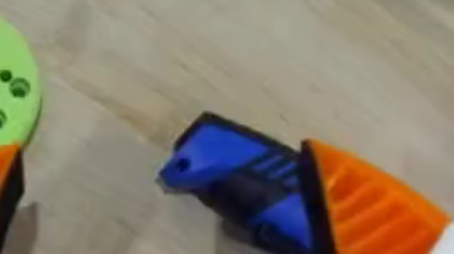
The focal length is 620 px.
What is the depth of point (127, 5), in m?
0.346
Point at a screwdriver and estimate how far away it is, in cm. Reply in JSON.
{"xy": [244, 178], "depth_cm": 29.5}
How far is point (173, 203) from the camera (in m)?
0.321
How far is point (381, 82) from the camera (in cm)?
37.8
